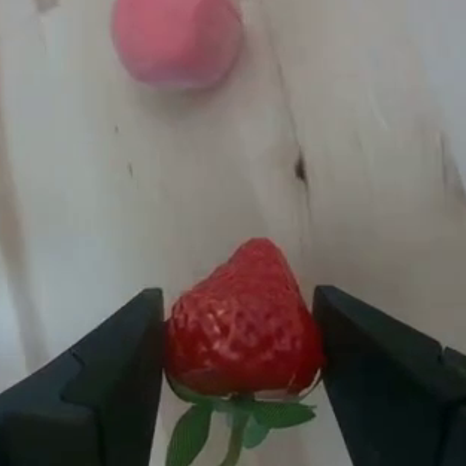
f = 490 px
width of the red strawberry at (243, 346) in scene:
1.1 inches.
